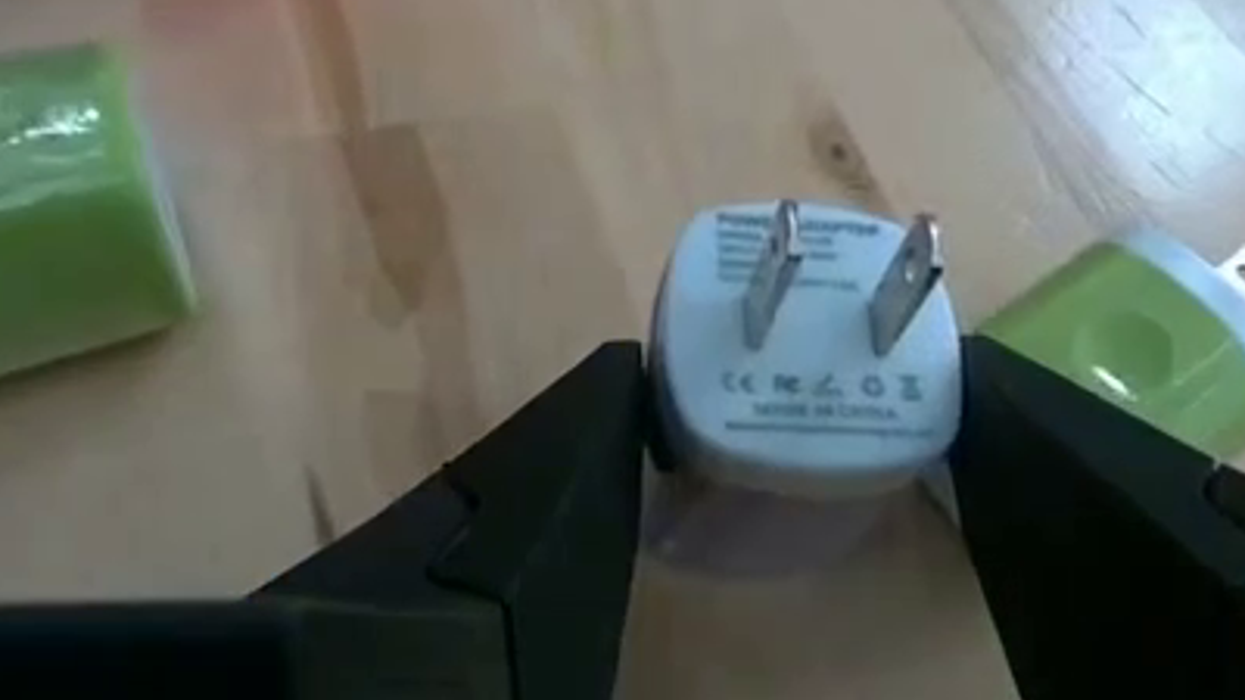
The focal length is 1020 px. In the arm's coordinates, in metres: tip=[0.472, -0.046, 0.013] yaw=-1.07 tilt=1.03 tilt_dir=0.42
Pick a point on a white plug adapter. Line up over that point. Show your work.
White plug adapter: at (804, 334)
Spot straight below the gripper: (822, 395)
Offset right in the picture ≈ -0.005 m
Offset up in the picture ≈ -0.002 m
Picture right, in the arm's axes = (cos(yaw), sin(yaw)) = (cos(-1.07), sin(-1.07)) = (0.480, -0.877)
Picture up, in the arm's axes = (-sin(yaw), cos(yaw)) = (0.877, 0.480)
Move = offset right * picture right + offset up * picture up = -0.005 * (0.480, -0.877) + (-0.002) * (0.877, 0.480) = (-0.004, 0.003) m
New position = tip + move = (0.472, -0.046) + (-0.004, 0.003) = (0.468, -0.043) m
Distance to move = sqrt((-0.004)^2 + 0.003^2) = 0.005 m
Lined up to begin with (within 0.02 m)? 0.005 < 0.02, so yes
